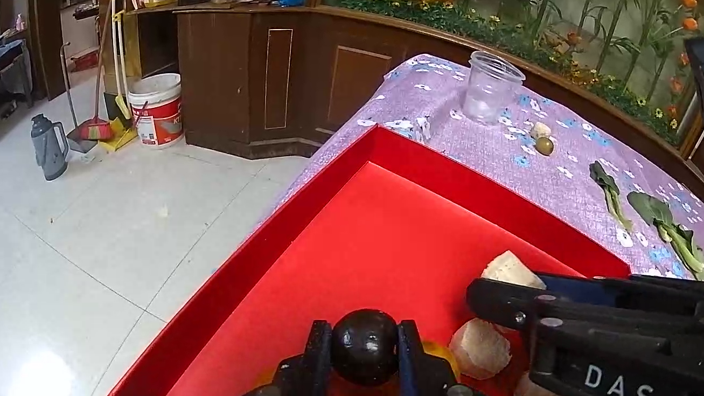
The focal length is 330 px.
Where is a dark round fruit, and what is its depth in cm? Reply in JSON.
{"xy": [364, 353], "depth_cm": 11.1}
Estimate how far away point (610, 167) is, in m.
0.437
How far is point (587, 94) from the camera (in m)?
1.014
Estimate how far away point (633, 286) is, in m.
0.116
